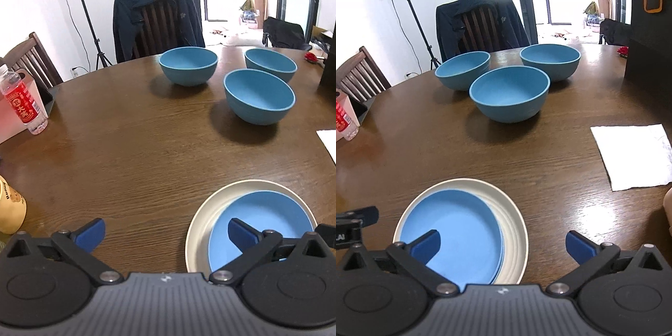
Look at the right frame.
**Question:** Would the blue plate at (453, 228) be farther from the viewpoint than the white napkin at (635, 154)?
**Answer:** No

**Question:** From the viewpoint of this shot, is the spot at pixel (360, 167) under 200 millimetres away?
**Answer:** No

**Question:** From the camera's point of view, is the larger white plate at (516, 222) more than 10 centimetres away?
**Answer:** Yes

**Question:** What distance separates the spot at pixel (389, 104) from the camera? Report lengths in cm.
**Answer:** 56.7 centimetres

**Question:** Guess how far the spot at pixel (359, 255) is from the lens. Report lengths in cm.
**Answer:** 6.5 centimetres

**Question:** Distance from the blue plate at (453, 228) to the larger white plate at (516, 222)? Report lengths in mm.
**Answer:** 83 millimetres

